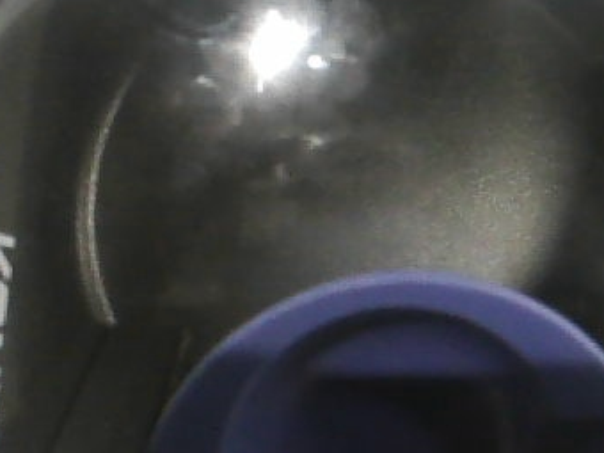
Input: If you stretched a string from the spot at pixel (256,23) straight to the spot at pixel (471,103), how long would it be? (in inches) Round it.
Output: 2
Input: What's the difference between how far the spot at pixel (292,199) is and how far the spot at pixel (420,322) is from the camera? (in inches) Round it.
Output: 5
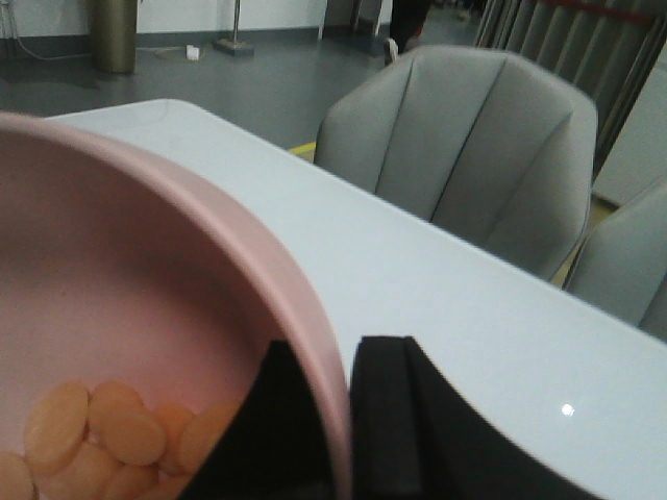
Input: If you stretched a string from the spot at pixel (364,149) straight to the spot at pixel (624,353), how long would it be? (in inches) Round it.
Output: 23
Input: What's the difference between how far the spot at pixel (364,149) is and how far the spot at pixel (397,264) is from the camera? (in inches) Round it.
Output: 15
